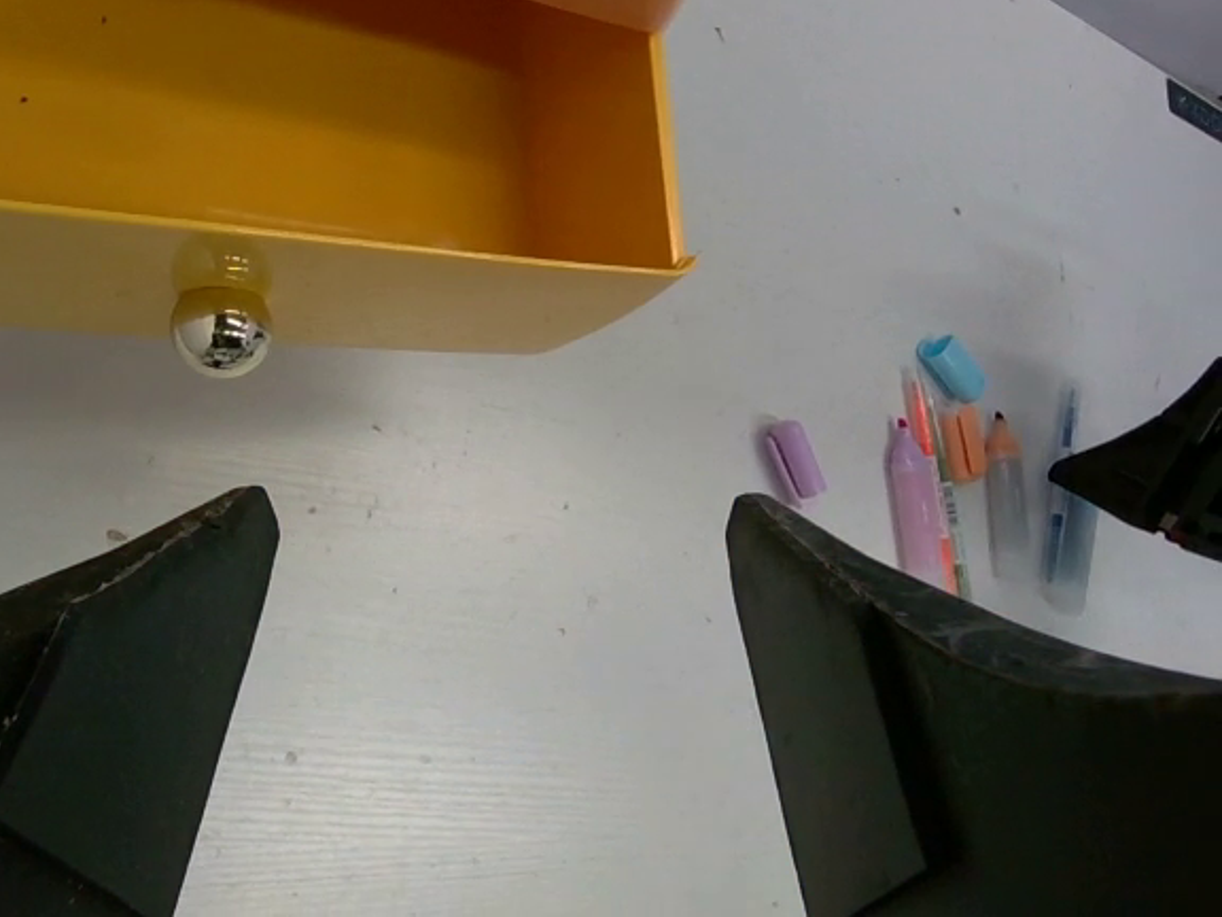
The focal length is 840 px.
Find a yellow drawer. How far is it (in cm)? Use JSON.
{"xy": [211, 98], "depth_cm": 24.0}
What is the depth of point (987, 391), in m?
0.530
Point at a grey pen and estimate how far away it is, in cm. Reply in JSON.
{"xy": [1006, 504], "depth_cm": 50.6}
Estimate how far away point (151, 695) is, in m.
0.105
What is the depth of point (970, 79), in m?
0.579
